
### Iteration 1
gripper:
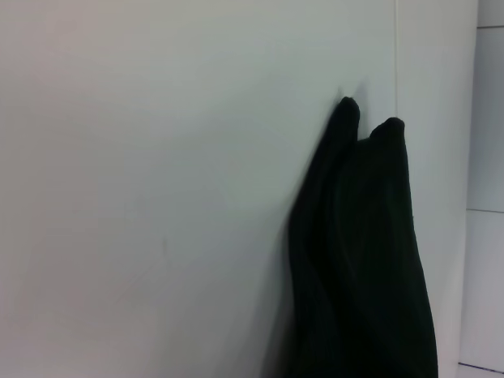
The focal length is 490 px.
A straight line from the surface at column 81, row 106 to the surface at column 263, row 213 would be 0.090 m long.
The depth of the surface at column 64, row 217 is 0.096 m.
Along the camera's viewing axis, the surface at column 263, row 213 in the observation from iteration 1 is 0.176 m out.

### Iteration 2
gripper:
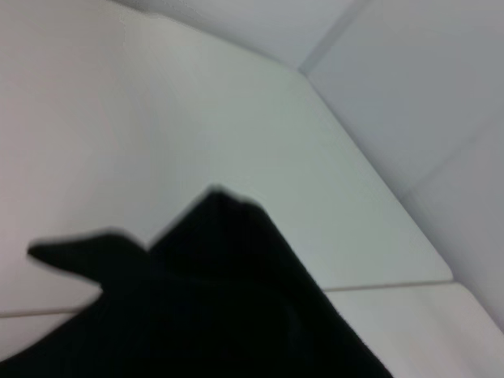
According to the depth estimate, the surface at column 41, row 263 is 0.389 m from the camera.
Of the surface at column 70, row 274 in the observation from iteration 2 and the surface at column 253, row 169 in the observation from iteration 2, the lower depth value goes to the surface at column 70, row 274 in the observation from iteration 2.
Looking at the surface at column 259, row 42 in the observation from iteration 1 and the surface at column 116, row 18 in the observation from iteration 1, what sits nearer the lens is the surface at column 116, row 18 in the observation from iteration 1.
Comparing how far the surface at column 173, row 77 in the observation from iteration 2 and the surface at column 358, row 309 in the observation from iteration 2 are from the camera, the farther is the surface at column 173, row 77 in the observation from iteration 2.
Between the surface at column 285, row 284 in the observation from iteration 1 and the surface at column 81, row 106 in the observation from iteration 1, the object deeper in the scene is the surface at column 285, row 284 in the observation from iteration 1.
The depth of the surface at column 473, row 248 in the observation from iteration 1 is 1.018 m.
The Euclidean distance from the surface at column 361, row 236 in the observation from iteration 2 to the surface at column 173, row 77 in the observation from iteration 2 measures 0.368 m.
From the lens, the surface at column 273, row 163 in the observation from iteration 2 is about 0.740 m away.
